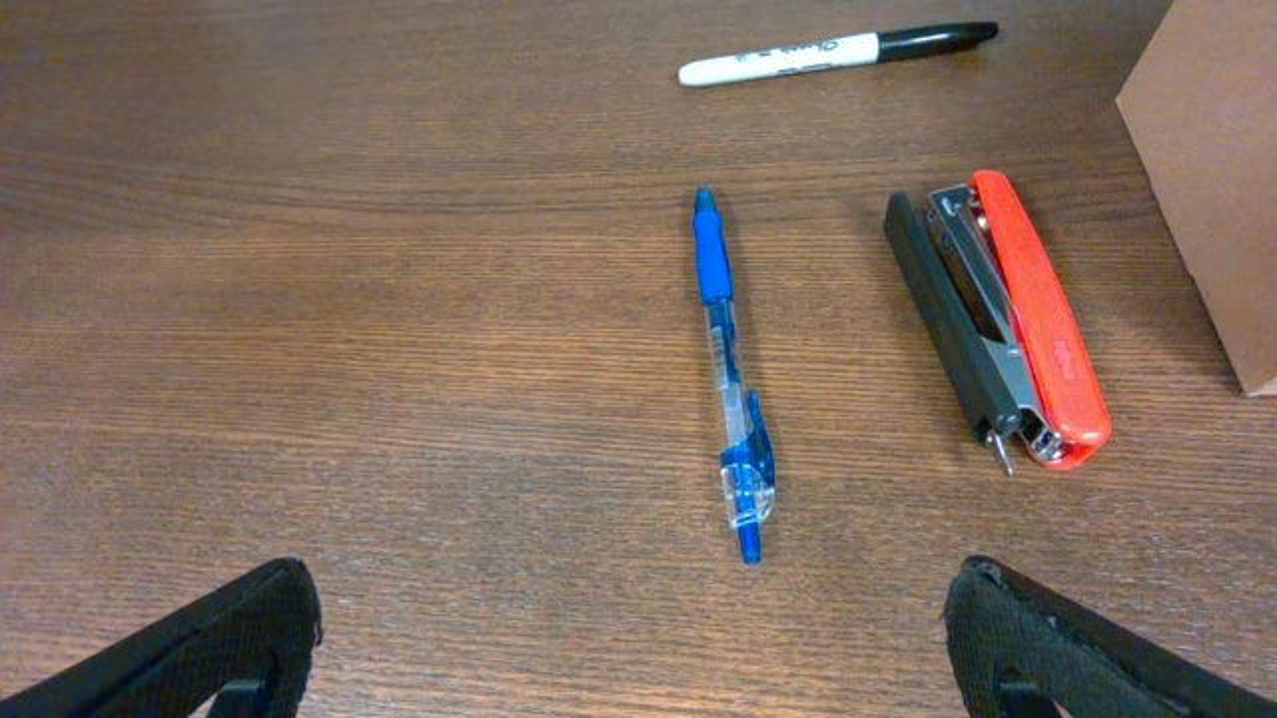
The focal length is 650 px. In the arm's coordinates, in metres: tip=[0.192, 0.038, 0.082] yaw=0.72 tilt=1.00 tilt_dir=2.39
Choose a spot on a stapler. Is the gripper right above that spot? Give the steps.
Stapler: at (968, 250)
Going straight down, the gripper lands at: (687, 662)
Gap right in the image: about 0.096 m
Gap up in the image: about 0.119 m
Image right, in the arm's axes = (cos(yaw), sin(yaw)) = (cos(0.72), sin(0.72)) = (0.752, 0.659)
Image up, in the arm's axes = (-sin(yaw), cos(yaw)) = (-0.659, 0.752)
Move = gap right * image right + gap up * image up = 0.096 * (0.752, 0.659) + 0.119 * (-0.659, 0.752) = (-0.006, 0.153) m
New position = tip + move = (0.192, 0.038) + (-0.006, 0.153) = (0.186, 0.191) m
Distance to move = sqrt((-0.006)^2 + 0.153^2) = 0.153 m
Lined up (within 0.02 m)? 0.153 >= 0.02, so no
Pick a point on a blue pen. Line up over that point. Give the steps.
Blue pen: at (747, 467)
Going straight down, the gripper lands at: (687, 662)
Gap right in the image: about 0.020 m
Gap up in the image: about 0.052 m
Image right, in the arm's axes = (cos(yaw), sin(yaw)) = (cos(0.72), sin(0.72)) = (0.752, 0.659)
Image up, in the arm's axes = (-sin(yaw), cos(yaw)) = (-0.659, 0.752)
Move = gap right * image right + gap up * image up = 0.020 * (0.752, 0.659) + 0.052 * (-0.659, 0.752) = (-0.019, 0.052) m
New position = tip + move = (0.192, 0.038) + (-0.019, 0.052) = (0.173, 0.090) m
Distance to move = sqrt((-0.019)^2 + 0.052^2) = 0.055 m
Already lined up (within 0.02 m)? 0.055 >= 0.02, so no
